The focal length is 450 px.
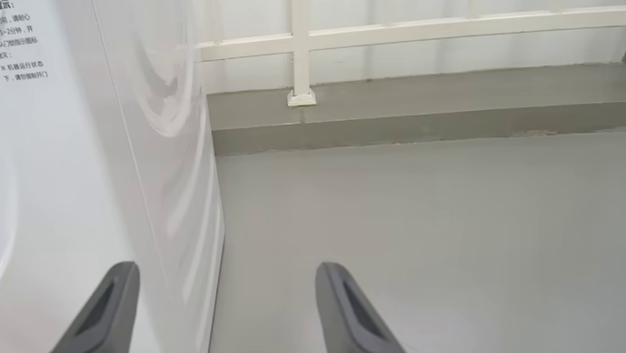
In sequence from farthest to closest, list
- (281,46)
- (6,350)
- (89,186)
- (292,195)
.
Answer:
(281,46) → (292,195) → (6,350) → (89,186)

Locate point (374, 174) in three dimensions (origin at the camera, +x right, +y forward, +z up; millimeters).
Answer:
(138, 1110, 1)

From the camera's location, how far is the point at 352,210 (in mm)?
979

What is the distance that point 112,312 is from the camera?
0.081 m

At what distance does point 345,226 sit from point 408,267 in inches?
6.36

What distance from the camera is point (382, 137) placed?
4.030 ft

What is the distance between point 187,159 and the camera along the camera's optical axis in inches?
22.04

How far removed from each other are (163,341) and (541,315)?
58.1cm

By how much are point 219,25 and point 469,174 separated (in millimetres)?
734

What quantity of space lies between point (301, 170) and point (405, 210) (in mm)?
285

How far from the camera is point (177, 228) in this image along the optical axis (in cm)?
48.4

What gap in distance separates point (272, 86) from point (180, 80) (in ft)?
2.803

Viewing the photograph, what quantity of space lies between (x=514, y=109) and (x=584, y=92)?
20.4 centimetres

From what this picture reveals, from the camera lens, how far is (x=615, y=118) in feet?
4.058

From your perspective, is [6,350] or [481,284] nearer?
[6,350]

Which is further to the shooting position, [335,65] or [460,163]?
[335,65]

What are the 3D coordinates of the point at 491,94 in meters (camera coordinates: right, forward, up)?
(0.442, 1.299, 0.202)

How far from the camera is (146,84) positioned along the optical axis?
15.99 inches

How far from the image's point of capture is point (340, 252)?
2.803 ft

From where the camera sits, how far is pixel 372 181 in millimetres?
1079

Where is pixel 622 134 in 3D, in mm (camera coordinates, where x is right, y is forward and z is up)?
(723, 1242, 92)

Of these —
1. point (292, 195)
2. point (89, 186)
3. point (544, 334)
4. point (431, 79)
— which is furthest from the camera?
point (431, 79)
